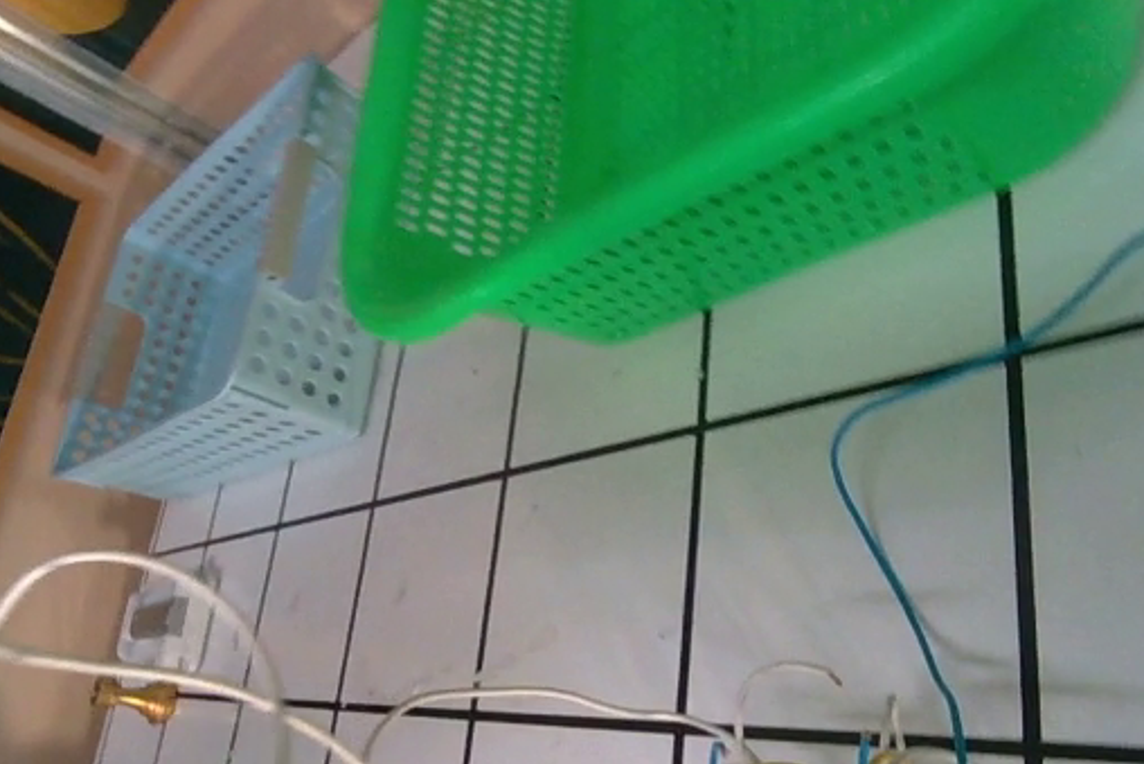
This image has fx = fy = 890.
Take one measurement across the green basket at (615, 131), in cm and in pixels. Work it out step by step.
True span ≈ 23.8 cm
Edges: (359, 139), (1077, 139)
Span in pixels = 1077 − 359 = 718 px
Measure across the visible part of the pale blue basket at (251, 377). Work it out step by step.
True span ≈ 27.8 cm
Edges: (198, 492), (302, 63)
Span in pixels = √((302 − 198)² + (492 − 63)²) = 441 px
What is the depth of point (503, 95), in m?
0.380
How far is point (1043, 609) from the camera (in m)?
0.208
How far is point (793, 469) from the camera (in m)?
0.271
